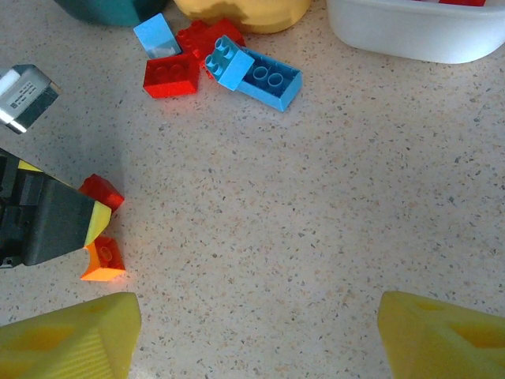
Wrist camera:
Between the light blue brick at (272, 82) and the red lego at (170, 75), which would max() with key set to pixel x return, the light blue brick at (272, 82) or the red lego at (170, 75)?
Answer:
the light blue brick
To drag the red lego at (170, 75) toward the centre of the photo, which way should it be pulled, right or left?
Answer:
right
